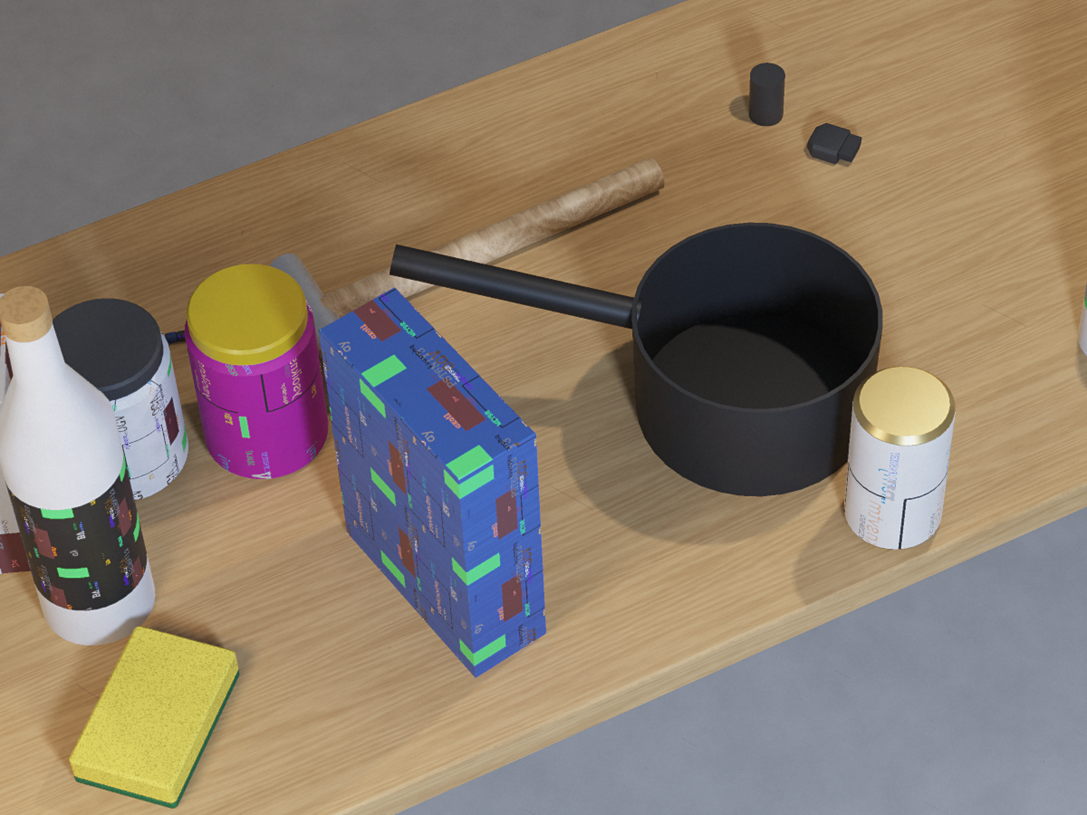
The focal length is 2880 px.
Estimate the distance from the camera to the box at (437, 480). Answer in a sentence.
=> The camera is separated from the box at (437, 480) by 175 cm.
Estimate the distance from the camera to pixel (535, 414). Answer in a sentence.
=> From the look of it, pixel (535, 414) is 203 cm from the camera.
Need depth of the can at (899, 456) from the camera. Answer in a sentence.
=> The distance between the lens and the can at (899, 456) is 186 cm.
